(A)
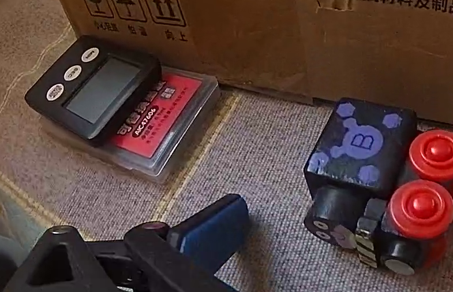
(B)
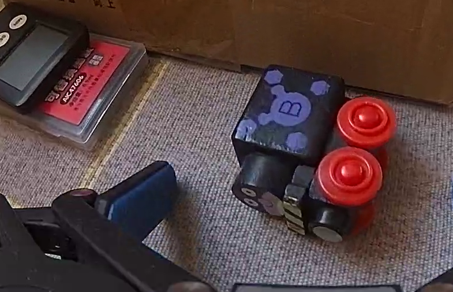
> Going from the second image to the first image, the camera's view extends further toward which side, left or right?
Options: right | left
left
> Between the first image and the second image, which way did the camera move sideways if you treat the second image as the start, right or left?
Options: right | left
left
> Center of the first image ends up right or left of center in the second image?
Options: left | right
left
